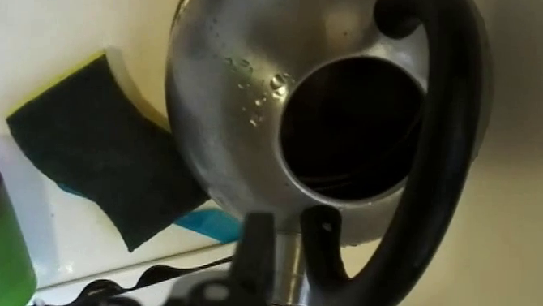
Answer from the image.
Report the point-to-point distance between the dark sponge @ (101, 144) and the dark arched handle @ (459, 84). 0.258 meters
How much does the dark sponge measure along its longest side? Around 0.113 meters long.
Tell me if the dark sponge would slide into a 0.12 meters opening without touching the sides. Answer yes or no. Yes
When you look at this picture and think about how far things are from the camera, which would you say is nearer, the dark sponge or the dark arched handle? The dark arched handle is the nearer one.
